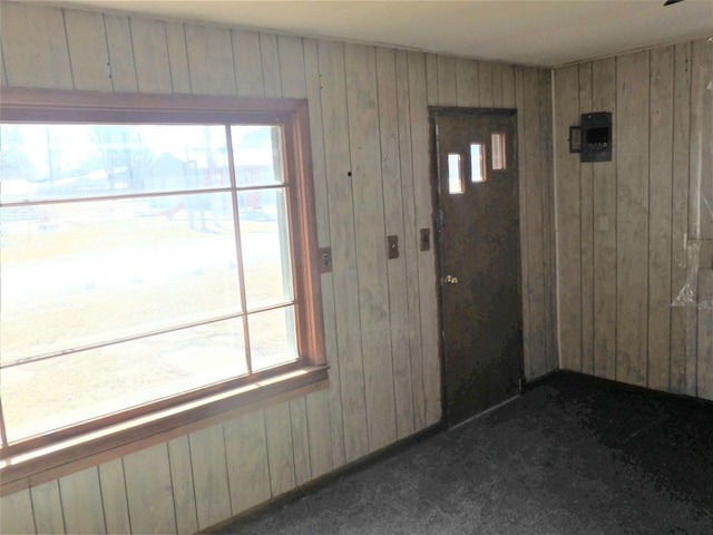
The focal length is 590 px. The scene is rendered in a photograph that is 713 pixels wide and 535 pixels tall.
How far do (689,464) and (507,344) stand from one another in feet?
4.14

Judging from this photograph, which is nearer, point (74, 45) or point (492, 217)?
point (74, 45)

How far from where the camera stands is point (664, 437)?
335cm

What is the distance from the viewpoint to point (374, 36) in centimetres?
286

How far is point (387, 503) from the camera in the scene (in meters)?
2.84

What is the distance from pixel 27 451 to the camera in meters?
2.14

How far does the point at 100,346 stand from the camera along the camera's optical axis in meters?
2.33

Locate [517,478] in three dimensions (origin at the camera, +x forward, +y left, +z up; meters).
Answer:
(3.00, -0.82, -1.07)

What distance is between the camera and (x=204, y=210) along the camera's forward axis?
2566mm

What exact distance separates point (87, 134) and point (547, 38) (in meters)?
2.34

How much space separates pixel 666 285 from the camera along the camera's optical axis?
3754 mm

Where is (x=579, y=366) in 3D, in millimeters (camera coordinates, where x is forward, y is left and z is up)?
(4320, -1633, -721)

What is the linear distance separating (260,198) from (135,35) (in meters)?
0.84

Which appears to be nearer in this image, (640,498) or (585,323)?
(640,498)

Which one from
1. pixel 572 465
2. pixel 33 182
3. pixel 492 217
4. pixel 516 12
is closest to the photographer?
pixel 33 182

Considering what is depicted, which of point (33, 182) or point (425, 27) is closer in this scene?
point (33, 182)

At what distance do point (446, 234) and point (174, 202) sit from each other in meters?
1.64

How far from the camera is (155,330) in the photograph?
96.9 inches

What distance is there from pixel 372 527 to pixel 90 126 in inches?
81.0

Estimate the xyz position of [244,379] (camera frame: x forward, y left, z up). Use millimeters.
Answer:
(2725, 516, -516)

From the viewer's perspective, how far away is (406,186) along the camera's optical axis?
328 centimetres

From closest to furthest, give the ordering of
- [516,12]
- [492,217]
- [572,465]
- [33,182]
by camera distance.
[33,182], [516,12], [572,465], [492,217]

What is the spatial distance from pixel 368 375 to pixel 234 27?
1834 millimetres
